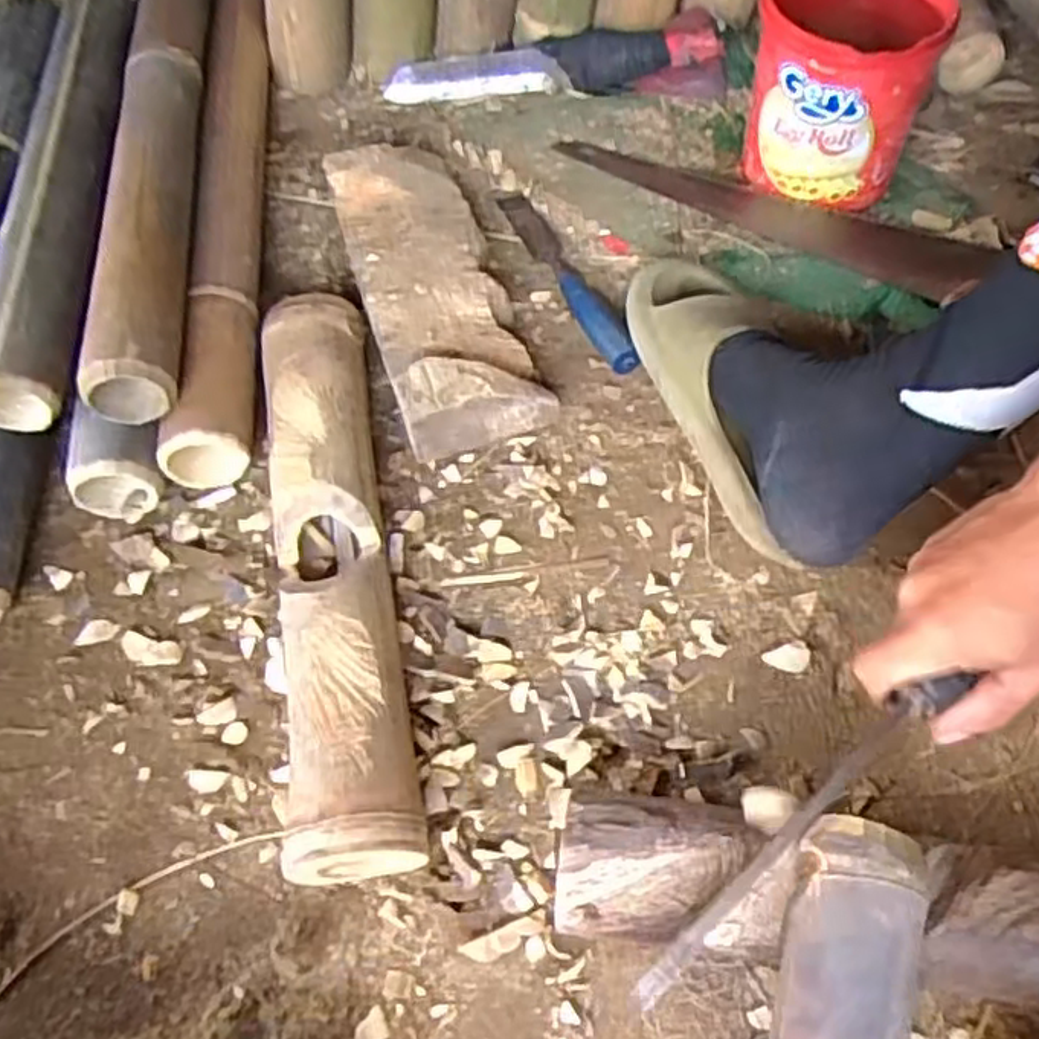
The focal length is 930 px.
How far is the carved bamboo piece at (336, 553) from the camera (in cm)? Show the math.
Edges: (332, 295), (355, 882)
True size ≈ 37.4 cm
Size in the image = √((355 - 332)² + (882 - 295)²) = 587 px
Distance = focal length · true size / size in the image = 930 · 37.4 / 587 = 59.3 cm
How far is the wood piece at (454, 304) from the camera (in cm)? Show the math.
Edges: (386, 144), (490, 448)
True size ≈ 24.7 cm
Size in the image = √((490 - 386)² + (448 - 144)²) = 321 px
Distance = focal length · true size / size in the image = 930 · 24.7 / 321 = 71.6 cm
